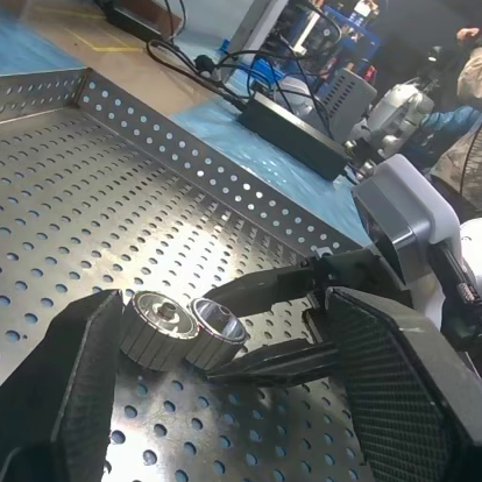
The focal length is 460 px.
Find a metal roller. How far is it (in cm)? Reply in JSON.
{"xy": [160, 331], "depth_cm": 21.0}
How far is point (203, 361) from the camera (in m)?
0.230
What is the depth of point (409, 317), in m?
0.082
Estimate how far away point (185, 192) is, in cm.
41.0
